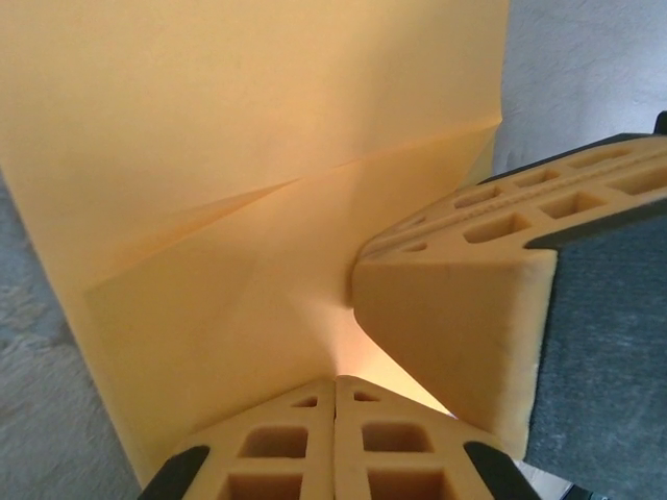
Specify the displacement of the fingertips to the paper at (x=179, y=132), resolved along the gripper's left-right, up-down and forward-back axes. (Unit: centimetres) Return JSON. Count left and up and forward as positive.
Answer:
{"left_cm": 2.1, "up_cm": 6.2, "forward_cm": -1.2}
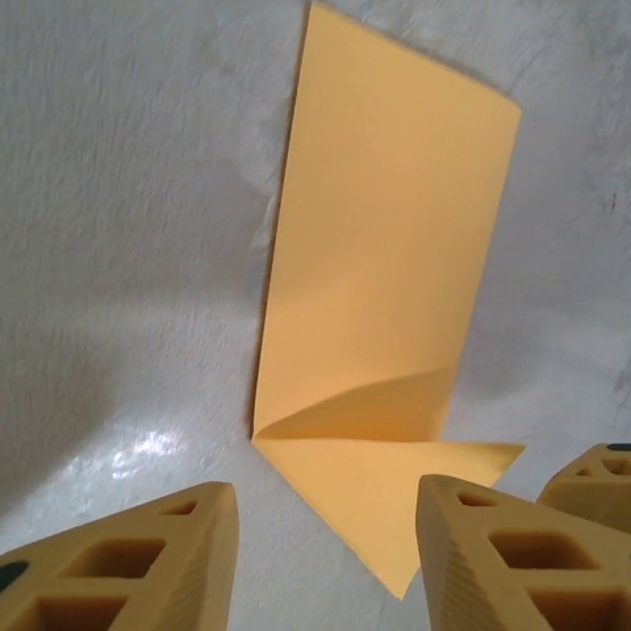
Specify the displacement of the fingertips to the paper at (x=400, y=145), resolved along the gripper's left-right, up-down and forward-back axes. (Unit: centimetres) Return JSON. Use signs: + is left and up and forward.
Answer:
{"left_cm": -2.1, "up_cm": 5.2, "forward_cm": 7.6}
